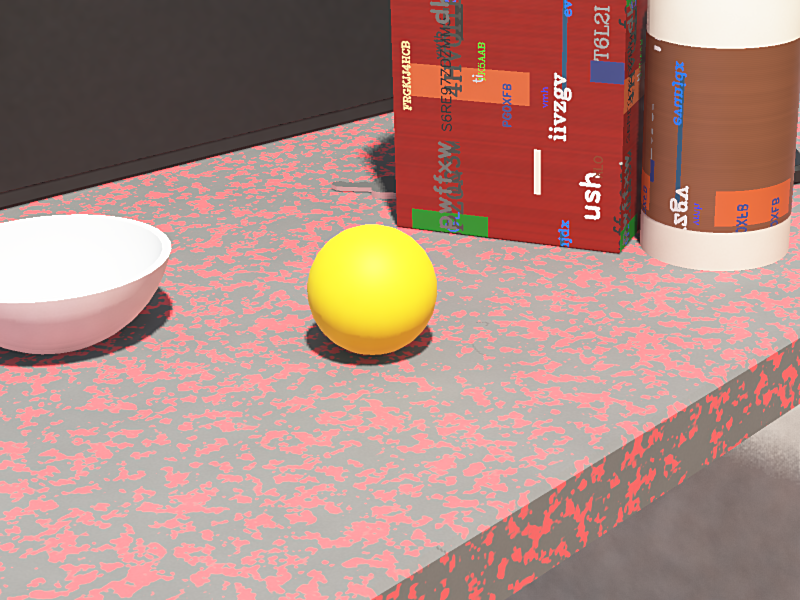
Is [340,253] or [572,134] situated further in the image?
[572,134]

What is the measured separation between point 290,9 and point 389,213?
0.421 feet

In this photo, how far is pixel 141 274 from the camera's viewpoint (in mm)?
537

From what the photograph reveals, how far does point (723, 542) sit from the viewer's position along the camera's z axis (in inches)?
52.14

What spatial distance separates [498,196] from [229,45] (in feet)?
0.55

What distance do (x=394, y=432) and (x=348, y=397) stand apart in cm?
2.9

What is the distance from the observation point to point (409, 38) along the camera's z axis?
62.1cm

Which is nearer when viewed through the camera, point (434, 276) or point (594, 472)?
point (594, 472)

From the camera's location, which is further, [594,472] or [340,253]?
[340,253]

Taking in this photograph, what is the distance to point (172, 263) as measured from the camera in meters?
0.62

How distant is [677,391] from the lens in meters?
0.51

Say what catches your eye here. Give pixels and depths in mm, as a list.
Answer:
- ball [372, 289]: 516 mm

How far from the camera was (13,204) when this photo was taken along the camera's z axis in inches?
27.10

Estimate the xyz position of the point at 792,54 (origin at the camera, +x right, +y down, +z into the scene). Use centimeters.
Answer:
(13.9, -8.7, 58.0)

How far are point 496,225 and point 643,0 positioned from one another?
0.10 metres

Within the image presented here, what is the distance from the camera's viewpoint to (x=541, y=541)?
0.46 metres

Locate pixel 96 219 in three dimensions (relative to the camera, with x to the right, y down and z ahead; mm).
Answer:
(-109, -29, 590)

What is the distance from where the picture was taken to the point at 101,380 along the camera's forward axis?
1.735 feet
